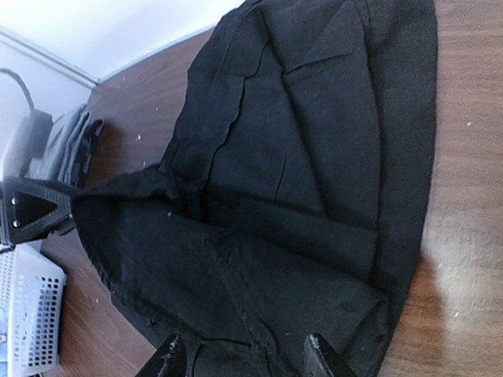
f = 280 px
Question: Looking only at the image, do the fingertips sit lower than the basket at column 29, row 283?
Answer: yes

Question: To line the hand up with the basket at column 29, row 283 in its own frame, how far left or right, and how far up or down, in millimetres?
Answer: 336 mm left; 176 mm down

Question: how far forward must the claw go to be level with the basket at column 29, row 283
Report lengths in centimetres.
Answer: 20.2 cm

